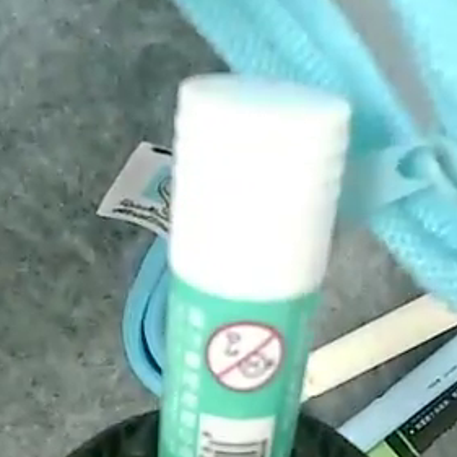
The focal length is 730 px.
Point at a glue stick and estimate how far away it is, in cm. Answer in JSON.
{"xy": [261, 143], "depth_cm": 8.7}
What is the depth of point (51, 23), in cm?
19.7
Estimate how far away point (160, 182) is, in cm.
20.6
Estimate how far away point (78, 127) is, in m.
0.203
